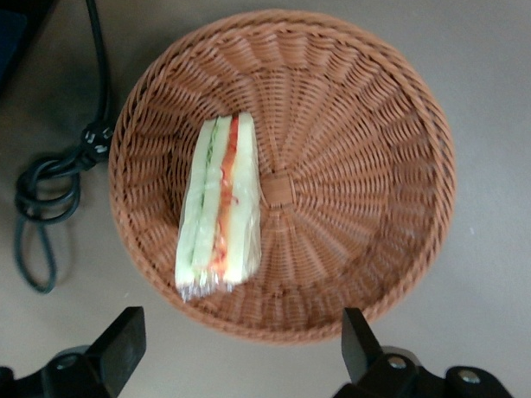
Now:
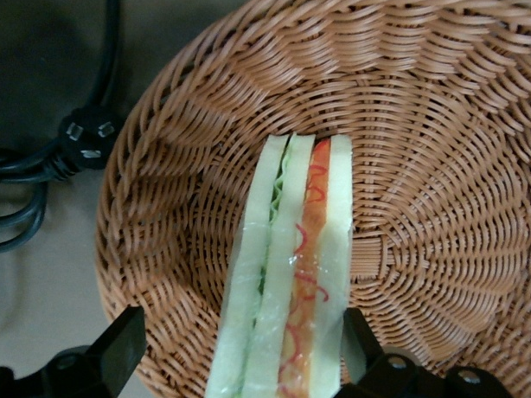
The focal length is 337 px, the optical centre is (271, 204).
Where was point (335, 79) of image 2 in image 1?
[239, 78]
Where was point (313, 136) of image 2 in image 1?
[230, 116]
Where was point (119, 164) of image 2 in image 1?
[116, 149]
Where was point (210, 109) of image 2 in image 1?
[164, 110]
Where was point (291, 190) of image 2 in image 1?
[217, 150]
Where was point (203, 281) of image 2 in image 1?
hidden
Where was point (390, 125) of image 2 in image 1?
[278, 100]
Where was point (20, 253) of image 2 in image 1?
[68, 224]
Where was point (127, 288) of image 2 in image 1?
[134, 226]
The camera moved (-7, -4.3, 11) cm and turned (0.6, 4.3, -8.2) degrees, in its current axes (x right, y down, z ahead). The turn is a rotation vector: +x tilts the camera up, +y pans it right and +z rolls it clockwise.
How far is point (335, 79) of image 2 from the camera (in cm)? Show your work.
Same point in image 1: (239, 78)
Lens distortion: small
Corrected for the turn = (239, 78) rotated by (-0.6, -4.3, 8.2) degrees = (232, 76)
Parallax in x = 232 - 335 = -103 px
Pixels from centre = 232 - 271 = -39 px
Depth = (focal length * move right - pixels from centre * move ahead) / parallax = (337 * (-7) - (-39) * 11) / (-103) = (-2359 - (-429)) / (-103) = -1930 / (-103) = 18.7 cm
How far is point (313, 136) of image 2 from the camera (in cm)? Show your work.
Same point in image 1: (230, 116)
Lens distortion: small
Corrected for the turn = (230, 116) rotated by (-0.6, -4.3, 8.2) degrees = (217, 112)
Parallax in x = 217 - 313 = -96 px
Pixels from centre = 217 - 271 = -54 px
Depth = (focal length * move right - pixels from centre * move ahead) / parallax = (337 * (-7) - (-54) * 11) / (-96) = (-2359 - (-594)) / (-96) = -1765 / (-96) = 18.4 cm
